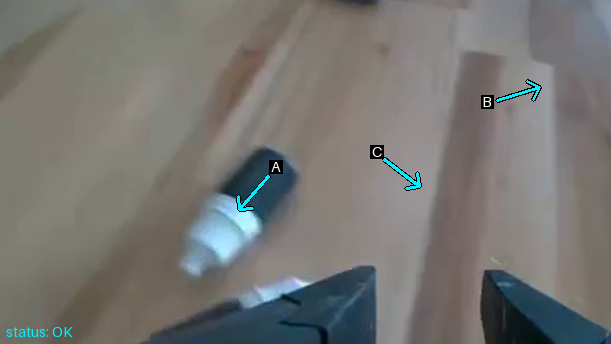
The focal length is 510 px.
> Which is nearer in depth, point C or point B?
point C
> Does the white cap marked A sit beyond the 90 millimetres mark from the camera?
yes
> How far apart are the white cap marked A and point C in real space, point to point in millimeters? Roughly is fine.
68
